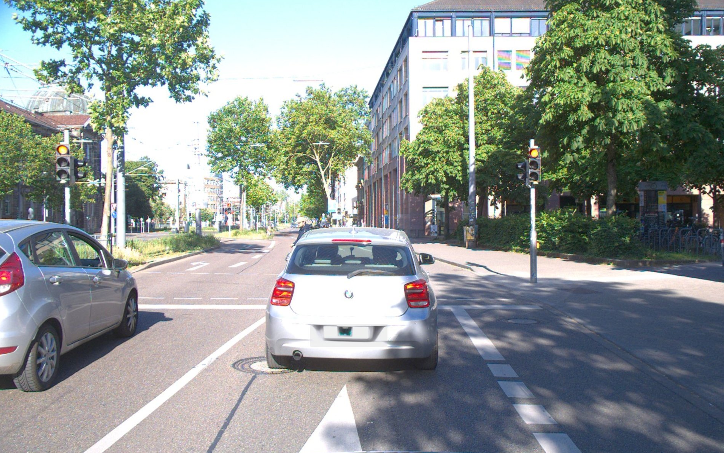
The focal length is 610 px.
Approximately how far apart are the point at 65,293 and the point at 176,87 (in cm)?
1512

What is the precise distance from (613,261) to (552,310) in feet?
31.9

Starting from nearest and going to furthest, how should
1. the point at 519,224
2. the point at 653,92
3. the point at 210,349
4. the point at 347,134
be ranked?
the point at 210,349 → the point at 653,92 → the point at 519,224 → the point at 347,134

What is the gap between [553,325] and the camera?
9161 millimetres

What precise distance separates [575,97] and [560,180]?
31129 mm

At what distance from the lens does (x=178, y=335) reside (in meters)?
8.02

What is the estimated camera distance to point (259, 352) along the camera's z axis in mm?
7058

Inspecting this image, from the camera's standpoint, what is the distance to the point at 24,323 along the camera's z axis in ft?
16.6

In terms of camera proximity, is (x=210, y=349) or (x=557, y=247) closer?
(x=210, y=349)

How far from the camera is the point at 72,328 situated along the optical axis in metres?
5.84

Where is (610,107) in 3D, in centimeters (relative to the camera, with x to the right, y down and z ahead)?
(855, -390, 2099)

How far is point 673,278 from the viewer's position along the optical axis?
15146 millimetres

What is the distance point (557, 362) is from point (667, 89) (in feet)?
67.8

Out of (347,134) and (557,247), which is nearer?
(557,247)

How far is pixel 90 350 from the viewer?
7009 mm

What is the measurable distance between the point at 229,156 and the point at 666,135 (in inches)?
1821

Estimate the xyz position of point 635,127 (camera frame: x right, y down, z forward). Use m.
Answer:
(8.89, -3.07, 19.85)

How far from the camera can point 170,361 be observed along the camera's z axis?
655cm

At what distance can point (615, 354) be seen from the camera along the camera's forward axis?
714cm

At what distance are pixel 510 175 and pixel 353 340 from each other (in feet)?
107

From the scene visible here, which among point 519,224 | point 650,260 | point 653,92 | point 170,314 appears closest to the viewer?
point 170,314

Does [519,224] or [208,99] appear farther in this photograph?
[519,224]

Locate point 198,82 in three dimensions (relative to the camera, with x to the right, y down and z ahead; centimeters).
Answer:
(-501, -422, 1889)
